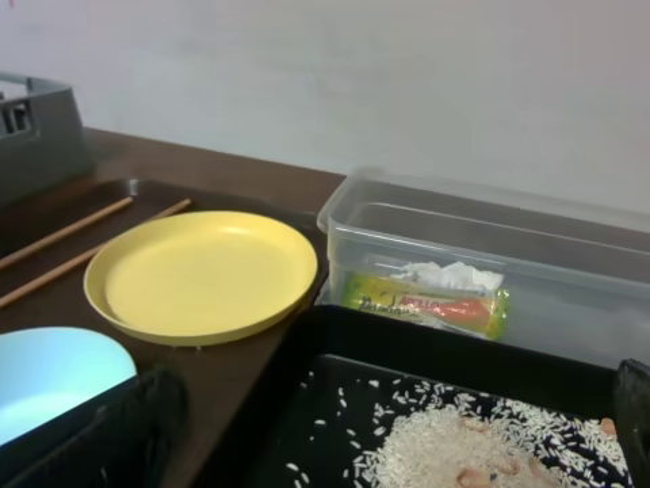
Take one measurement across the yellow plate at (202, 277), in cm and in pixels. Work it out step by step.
Actual size ≈ 18.1 cm
Opposite edges: (84, 278), (313, 278)
Apparent size = 313 - 84 = 229 px
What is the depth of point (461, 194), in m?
0.393
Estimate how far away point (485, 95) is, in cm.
54.4
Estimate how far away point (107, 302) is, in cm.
34.3
